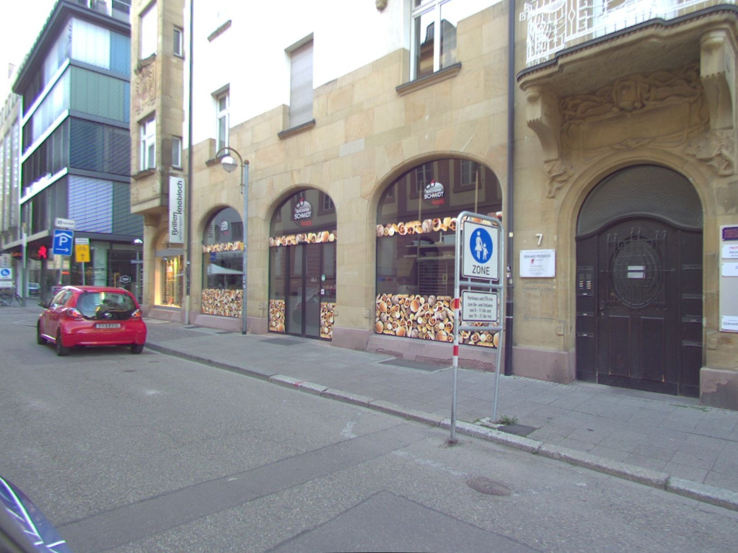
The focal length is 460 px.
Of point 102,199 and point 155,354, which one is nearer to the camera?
point 155,354

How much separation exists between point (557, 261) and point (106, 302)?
32.7ft

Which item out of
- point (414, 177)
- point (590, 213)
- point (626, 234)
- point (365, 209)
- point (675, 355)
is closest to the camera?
point (675, 355)

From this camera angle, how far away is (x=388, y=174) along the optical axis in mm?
9095

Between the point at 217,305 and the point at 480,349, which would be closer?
the point at 480,349

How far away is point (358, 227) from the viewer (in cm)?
963

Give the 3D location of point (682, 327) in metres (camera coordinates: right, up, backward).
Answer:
(3.98, -0.63, -5.71)

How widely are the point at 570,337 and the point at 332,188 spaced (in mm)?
5939

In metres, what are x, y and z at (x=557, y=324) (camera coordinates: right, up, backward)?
(2.74, -0.67, -6.59)

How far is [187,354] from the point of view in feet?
32.7

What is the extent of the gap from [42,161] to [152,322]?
2451cm

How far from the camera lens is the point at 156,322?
16.9m

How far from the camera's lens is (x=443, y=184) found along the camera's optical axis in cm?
839

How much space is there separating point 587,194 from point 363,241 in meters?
4.45

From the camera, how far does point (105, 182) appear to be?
28.4 meters

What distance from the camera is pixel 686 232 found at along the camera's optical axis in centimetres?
568

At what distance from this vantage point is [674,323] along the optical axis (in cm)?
578

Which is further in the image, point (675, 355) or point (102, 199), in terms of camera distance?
point (102, 199)

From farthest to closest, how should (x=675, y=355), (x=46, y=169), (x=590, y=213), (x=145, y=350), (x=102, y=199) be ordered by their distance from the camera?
(x=46, y=169) → (x=102, y=199) → (x=145, y=350) → (x=590, y=213) → (x=675, y=355)

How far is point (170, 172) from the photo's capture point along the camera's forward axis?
51.9ft

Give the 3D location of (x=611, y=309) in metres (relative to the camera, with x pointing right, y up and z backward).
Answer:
(3.39, -0.45, -6.31)

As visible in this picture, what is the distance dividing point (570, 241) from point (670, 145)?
1669 millimetres

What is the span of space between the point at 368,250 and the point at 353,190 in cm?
134
